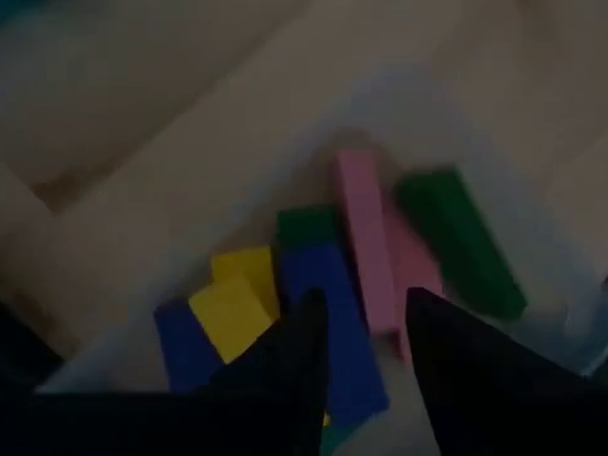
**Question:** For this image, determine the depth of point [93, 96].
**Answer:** About 17.9 cm.

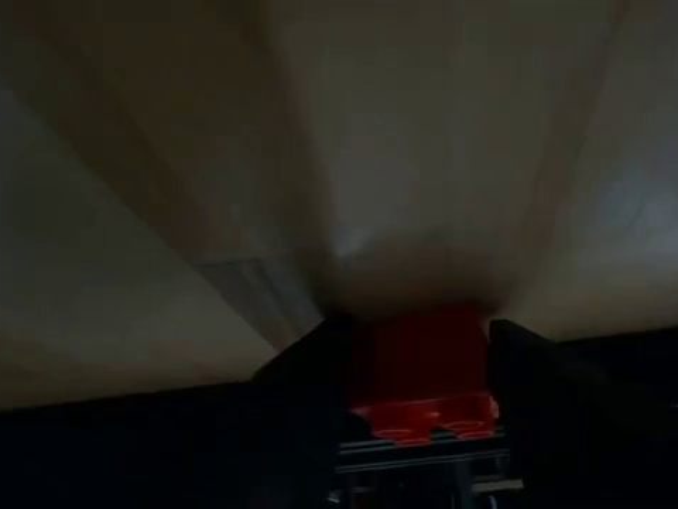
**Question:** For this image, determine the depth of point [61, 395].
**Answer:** About 13.4 cm.

